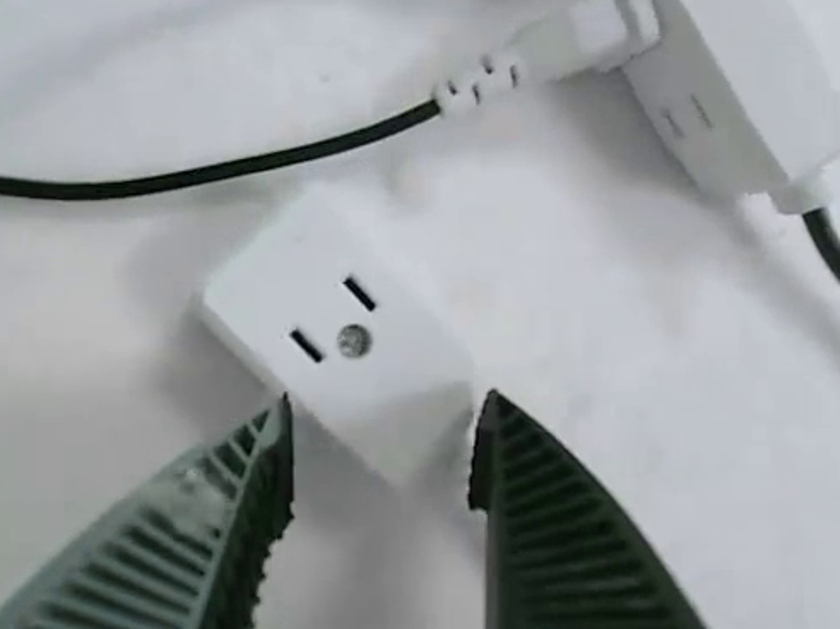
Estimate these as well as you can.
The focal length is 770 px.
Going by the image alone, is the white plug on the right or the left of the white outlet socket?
right

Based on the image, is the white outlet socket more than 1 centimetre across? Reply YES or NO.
YES

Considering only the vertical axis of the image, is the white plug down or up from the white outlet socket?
up

